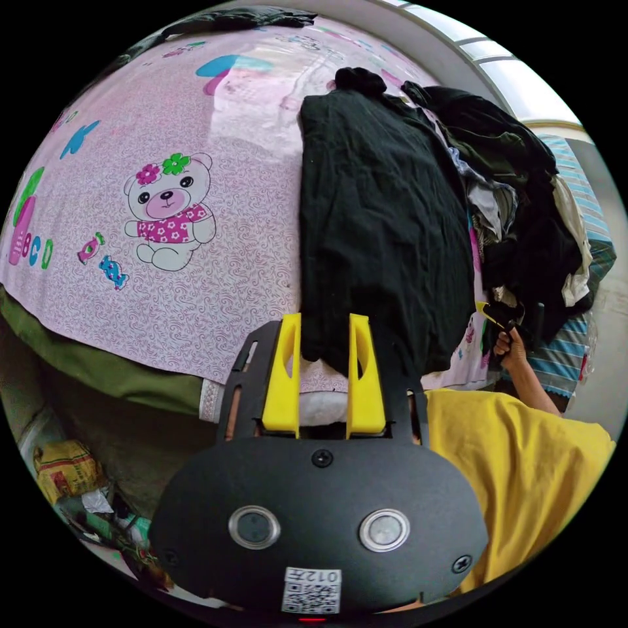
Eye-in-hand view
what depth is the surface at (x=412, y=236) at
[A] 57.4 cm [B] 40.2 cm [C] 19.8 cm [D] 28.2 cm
D
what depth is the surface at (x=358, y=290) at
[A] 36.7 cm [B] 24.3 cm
B
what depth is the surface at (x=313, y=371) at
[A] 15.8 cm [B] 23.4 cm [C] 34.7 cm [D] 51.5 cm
B
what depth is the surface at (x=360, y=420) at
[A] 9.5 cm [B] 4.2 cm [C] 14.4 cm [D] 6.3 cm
D
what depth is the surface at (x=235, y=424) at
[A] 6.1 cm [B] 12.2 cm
A
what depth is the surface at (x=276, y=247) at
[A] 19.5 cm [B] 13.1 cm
A
